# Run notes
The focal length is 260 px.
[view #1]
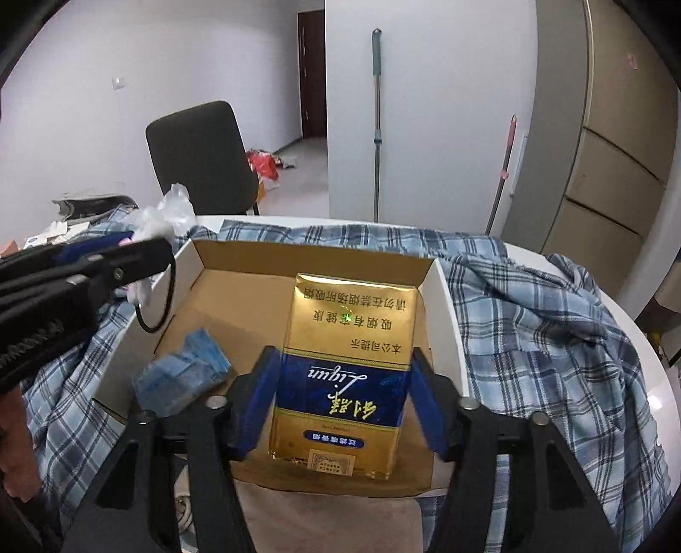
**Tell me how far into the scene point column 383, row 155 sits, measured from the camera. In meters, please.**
About 1.110 m.

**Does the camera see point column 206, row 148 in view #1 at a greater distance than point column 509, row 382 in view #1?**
Yes.

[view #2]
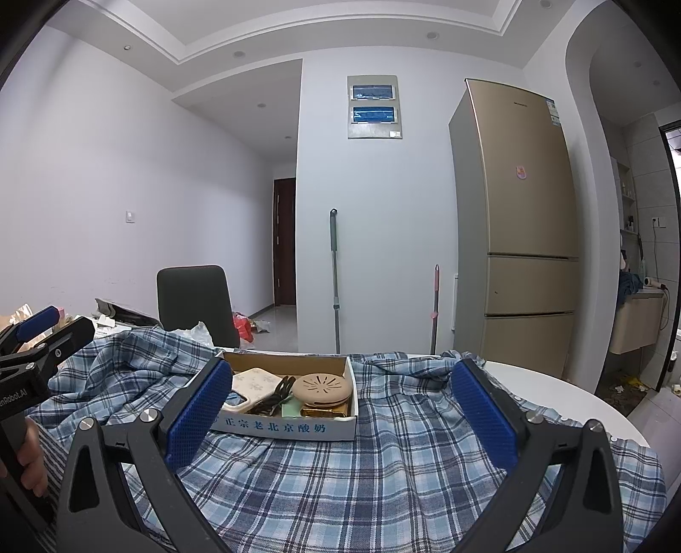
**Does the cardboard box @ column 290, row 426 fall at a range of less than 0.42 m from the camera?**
Yes.

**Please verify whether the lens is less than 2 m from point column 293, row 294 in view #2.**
No.

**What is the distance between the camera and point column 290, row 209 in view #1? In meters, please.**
About 1.945 m.

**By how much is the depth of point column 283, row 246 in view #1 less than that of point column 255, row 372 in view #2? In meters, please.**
0.181 m.

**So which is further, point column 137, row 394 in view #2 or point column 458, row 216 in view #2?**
Point column 458, row 216 in view #2.

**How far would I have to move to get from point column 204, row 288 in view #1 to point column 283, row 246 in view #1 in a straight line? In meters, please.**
About 0.094 m.

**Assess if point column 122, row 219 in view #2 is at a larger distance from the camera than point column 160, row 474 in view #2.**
Yes.

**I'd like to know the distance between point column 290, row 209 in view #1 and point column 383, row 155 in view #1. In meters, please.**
About 1.022 m.

